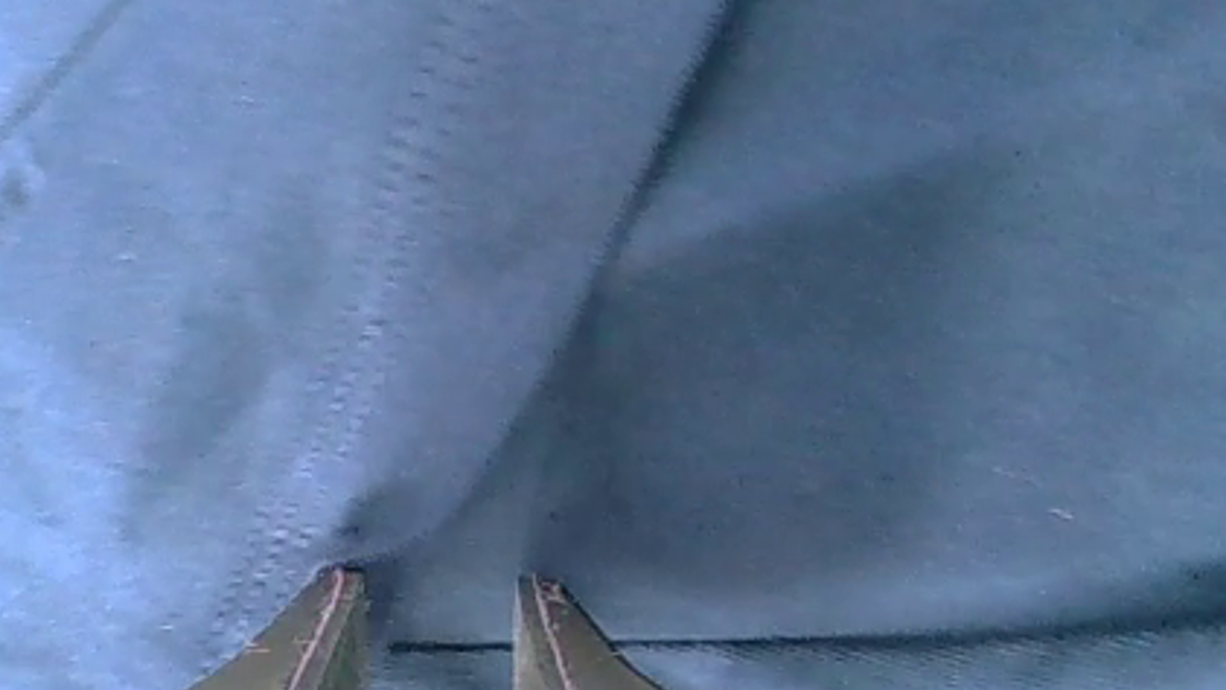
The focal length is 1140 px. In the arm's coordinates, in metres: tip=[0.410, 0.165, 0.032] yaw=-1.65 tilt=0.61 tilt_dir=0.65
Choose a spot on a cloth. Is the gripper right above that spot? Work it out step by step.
Cloth: pixel (790, 205)
Going straight down, the gripper lands at: (461, 572)
Gap right in the picture ≈ 0.036 m
Gap up in the picture ≈ 0.053 m
Picture right, in the arm's axes = (cos(yaw), sin(yaw)) = (cos(-1.65), sin(-1.65)) = (-0.079, -0.997)
Picture up, in the arm's axes = (-sin(yaw), cos(yaw)) = (0.997, -0.079)
Move = gap right · picture right + gap up · picture up = 0.036 · (-0.079, -0.997) + 0.053 · (0.997, -0.079) = (0.050, -0.040) m
Target = tip + move = (0.410, 0.165) + (0.050, -0.040) = (0.460, 0.125) m
Distance to move = √(0.050² + (-0.040)²) = 0.064 m
Lined up (within 0.02 m)? 0.064 ≥ 0.02, so no
